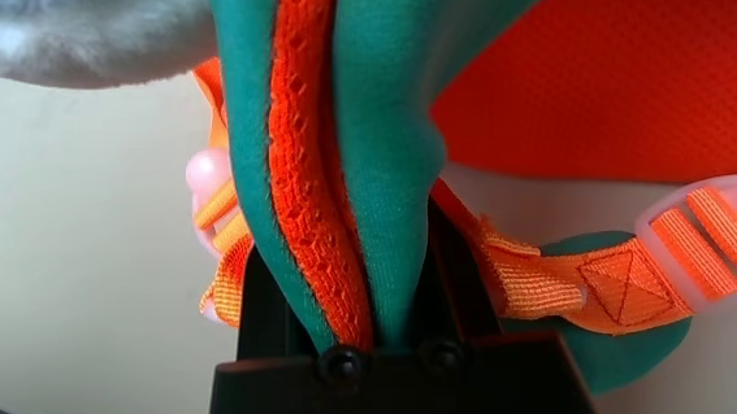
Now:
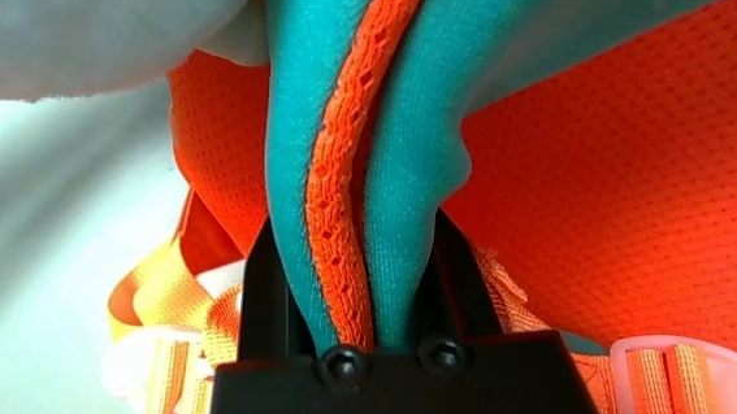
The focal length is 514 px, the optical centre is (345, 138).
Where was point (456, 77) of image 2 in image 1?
moved
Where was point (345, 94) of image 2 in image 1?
moved
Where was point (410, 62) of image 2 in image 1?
moved
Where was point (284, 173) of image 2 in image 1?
moved
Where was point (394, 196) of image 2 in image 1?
moved
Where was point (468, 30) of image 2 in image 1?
moved
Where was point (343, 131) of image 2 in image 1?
moved
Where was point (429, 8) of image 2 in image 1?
moved
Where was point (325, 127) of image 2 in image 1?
moved
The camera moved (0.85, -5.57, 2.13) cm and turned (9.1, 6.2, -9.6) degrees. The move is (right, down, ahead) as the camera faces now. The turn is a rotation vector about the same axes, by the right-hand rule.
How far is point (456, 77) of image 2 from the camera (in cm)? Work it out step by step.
Match in image 1: it moved, so can't triangulate
Estimated depth: about 6.5 cm
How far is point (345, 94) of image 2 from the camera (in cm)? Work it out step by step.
Match in image 1: it moved, so can't triangulate
Estimated depth: about 6.6 cm
